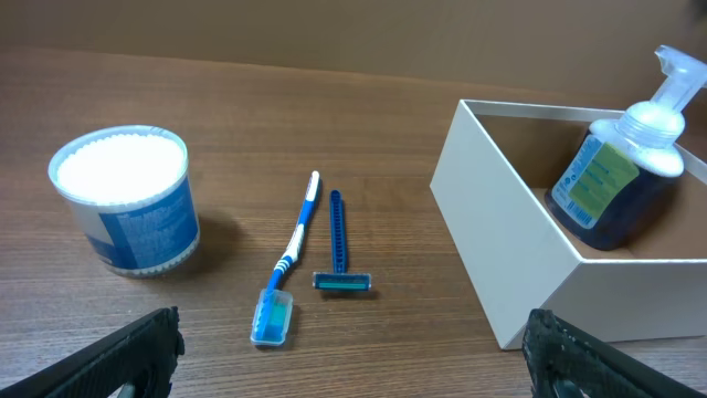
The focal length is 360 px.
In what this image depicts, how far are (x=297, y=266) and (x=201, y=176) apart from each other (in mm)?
147

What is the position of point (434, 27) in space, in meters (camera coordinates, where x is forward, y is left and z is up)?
(0.564, -0.127, 0.273)

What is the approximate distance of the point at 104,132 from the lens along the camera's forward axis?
253mm

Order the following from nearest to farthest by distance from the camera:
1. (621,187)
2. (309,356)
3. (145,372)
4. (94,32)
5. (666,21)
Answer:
(145,372), (309,356), (621,187), (94,32), (666,21)

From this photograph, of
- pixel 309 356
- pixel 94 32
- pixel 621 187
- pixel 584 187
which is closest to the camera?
pixel 309 356

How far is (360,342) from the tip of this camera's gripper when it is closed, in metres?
0.169

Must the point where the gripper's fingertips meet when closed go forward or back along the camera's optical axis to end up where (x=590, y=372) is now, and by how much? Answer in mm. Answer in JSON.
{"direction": "back", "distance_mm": 26}

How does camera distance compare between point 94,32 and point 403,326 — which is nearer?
point 403,326

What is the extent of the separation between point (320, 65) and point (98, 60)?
0.324m

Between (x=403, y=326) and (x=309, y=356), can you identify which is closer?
(x=309, y=356)

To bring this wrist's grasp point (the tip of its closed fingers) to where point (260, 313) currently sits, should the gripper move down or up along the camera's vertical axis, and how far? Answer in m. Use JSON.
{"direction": "down", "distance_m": 0.043}

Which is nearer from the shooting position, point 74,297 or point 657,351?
point 74,297

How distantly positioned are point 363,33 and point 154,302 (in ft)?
1.570

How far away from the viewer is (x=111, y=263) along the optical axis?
25.7cm

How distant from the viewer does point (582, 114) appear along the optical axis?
0.349 m

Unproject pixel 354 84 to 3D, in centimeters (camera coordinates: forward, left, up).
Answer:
(56.3, 0.0, 18.1)

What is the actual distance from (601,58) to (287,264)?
2.203 ft

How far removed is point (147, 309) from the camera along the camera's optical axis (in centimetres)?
24.8

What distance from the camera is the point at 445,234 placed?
1.117 ft

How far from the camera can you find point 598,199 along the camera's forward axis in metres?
0.329

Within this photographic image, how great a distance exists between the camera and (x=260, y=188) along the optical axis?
1.166 feet

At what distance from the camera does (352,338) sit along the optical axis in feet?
0.824

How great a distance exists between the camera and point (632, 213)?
318mm

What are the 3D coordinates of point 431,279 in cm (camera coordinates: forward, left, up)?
(29.9, -6.4, -6.6)

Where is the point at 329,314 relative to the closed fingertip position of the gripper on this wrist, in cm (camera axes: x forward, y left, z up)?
(16.7, 1.7, -5.0)

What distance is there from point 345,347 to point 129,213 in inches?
6.47

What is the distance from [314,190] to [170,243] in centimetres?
13.5
